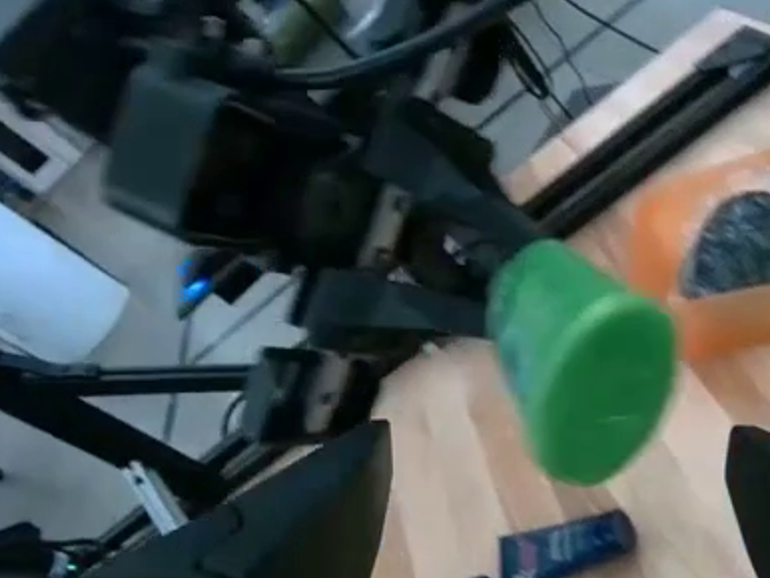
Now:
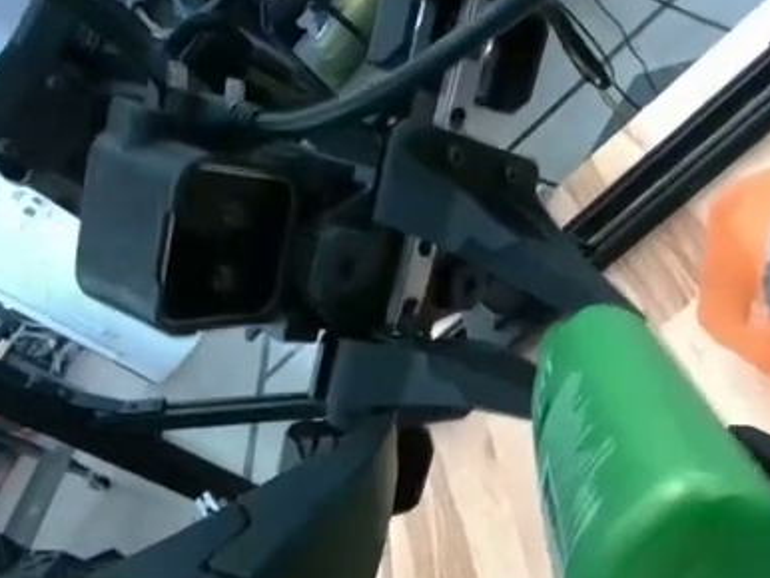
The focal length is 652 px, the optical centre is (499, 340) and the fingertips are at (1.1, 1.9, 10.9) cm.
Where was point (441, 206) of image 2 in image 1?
[424, 161]
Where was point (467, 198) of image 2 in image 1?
[444, 158]
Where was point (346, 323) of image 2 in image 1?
[323, 261]
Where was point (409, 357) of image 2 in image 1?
[383, 285]
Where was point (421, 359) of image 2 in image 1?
[393, 288]
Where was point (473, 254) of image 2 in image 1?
[445, 204]
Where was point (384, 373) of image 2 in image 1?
[359, 298]
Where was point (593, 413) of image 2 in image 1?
[547, 284]
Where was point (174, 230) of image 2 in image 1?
[204, 151]
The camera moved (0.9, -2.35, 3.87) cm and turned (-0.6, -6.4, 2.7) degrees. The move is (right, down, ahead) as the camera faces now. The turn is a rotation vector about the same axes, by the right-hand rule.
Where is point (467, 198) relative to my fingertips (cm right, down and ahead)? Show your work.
Match in image 1: (444, 158)
Lens distortion: small
Corrected for the turn = (444, 158) rotated by (0.6, 6.4, -2.7) degrees = (508, 152)
Parallax in y = 152 - 198 = -46 px
Pixels from centre = 152 - 340 = -188 px
Depth = (focal length * move down - pixels from centre * move ahead) / parallax = (652 * (-2.35) - (-188) * 3.87) / (-46) = (-1532.2 - (-727.56)) / (-46) = -804.64 / (-46) = 17.5 cm
Right of the camera = (x - centre x) * depth / focal length = (467 - 499) * 17.5 / 652 = -0.9 cm
Down from the camera = (y - centre y) * depth / focal length = (198 - 340) * 17.5 / 652 = -3.8 cm
Offset = (right, down, depth) - fingertips = (-0.9, -3.8, 17.5) - (1.1, 1.9, 10.9) = (-2.0, -5.7, 6.6) cm
Between the fingers? no
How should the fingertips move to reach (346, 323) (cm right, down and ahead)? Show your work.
Match in image 1: (323, 261)
Lens distortion: small
Corrected for the turn = (323, 261) rotated by (0.6, 6.4, -2.7) degrees = (395, 263)
Parallax in y = 263 - 323 = -60 px
Pixels from centre = 263 - 340 = -77 px
Depth = (focal length * move down - pixels from centre * move ahead) / parallax = (652 * (-2.35) - (-77) * 3.87) / (-60) = (-1532.2 - (-297.99)) / (-60) = -1234.21 / (-60) = 20.6 cm
Right of the camera = (x - centre x) * depth / focal length = (346 - 499) * 20.6 / 652 = -4.8 cm
Down from the camera = (y - centre y) * depth / focal length = (323 - 340) * 20.6 / 652 = -0.5 cm
Offset = (right, down, depth) - fingertips = (-4.8, -0.5, 20.6) - (1.1, 1.9, 10.9) = (-5.9, -2.4, 9.7) cm
Between the fingers? no
